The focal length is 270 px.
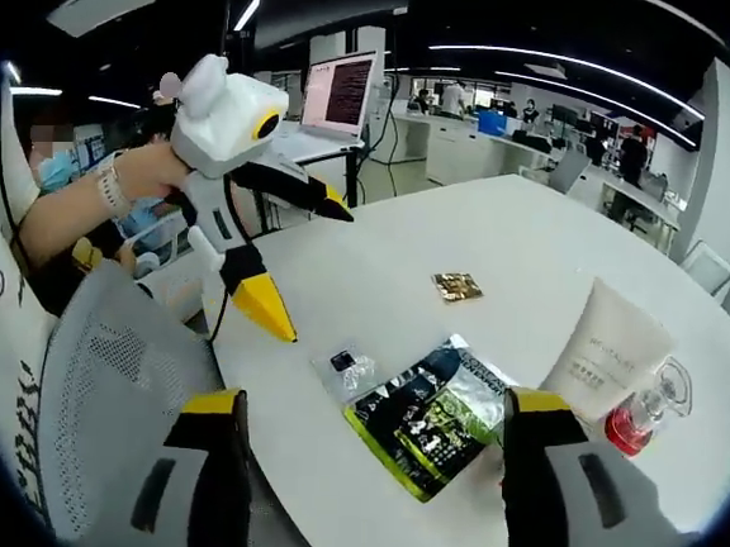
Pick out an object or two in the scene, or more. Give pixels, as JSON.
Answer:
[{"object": "grey mesh chair", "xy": [102, 375]}, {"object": "red bottle", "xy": [640, 419]}, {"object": "tube", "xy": [605, 350]}]

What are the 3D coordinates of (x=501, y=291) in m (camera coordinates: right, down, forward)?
(0.204, 0.028, 0.364)

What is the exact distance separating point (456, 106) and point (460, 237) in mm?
4048

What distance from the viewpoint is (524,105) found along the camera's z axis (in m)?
3.94

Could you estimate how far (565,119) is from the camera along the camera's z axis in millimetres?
3265

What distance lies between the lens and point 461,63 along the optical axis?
13.130 ft

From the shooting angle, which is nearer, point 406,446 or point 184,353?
point 406,446

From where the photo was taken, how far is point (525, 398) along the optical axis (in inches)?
3.22

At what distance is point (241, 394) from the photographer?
95 mm

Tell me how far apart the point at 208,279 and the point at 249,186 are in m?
0.26

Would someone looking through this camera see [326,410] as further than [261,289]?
Yes

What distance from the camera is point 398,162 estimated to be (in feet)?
11.55

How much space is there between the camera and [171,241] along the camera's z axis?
1.11 metres

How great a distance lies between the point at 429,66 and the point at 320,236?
19.231 ft

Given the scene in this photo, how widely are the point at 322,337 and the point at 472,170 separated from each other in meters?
2.62

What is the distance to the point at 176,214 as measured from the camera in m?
1.13

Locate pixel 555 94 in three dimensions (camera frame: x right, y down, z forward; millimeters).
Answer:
(3651, -3517, 3307)

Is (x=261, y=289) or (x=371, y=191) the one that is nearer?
(x=261, y=289)
